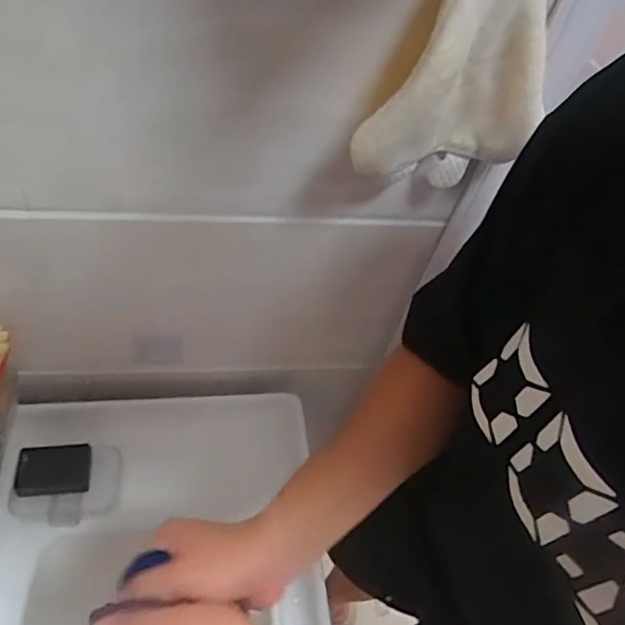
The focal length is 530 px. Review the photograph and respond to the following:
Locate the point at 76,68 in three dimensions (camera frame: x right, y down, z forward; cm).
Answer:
(-19.3, -20.0, 40.0)

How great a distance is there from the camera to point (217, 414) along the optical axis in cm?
76.8

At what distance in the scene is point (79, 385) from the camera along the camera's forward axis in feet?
2.416

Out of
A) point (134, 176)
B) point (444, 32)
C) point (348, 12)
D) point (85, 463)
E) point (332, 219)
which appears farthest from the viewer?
point (85, 463)

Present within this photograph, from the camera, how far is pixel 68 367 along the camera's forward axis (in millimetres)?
710

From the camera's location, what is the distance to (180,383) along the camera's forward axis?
2.538ft

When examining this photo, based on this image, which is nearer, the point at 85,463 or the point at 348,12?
the point at 348,12

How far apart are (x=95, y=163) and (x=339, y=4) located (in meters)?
0.260

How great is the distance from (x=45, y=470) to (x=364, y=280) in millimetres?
464

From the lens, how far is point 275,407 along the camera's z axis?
78.4 cm

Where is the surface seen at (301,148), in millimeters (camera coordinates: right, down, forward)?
(-10, -152, 473)

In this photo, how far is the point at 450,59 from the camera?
35.6cm

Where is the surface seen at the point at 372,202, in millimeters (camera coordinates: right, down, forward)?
(61, -113, 531)

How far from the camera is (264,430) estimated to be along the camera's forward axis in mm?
787

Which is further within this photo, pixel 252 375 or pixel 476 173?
pixel 252 375

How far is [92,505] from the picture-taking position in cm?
67.8

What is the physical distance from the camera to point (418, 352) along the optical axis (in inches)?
18.89

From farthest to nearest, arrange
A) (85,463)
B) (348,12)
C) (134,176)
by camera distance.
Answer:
(85,463) > (134,176) > (348,12)

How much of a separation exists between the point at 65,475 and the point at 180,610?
0.371 m

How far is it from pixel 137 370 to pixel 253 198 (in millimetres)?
354

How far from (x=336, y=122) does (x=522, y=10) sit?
163 mm

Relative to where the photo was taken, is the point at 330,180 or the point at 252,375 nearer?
the point at 330,180

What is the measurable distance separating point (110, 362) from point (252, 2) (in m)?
0.520
